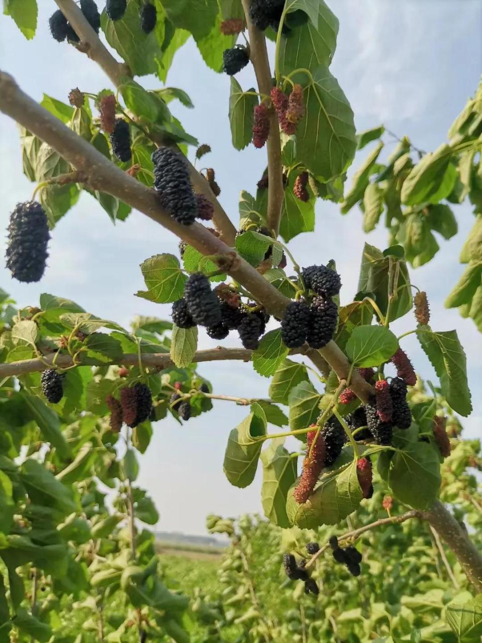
Prompt: Which lies at a shorter distance from the camera: the red unripe mulberry at (310, 467) or the ripe dark mulberry at (27, 241)? Format: JSON
Response: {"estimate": "ripe dark mulberry"}

Prompt: Need depth of point (372, 354) from the camera. (Unit: mm) Format: JSON
Response: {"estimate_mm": 290}

Prompt: Can you tell how far the green leaf at (326, 127) is from the camera, in mm? Format: JSON
Response: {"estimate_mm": 339}

Prompt: So how far away from us is point (101, 389) in this picture, in mm? Format: JSON
Response: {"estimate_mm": 417}

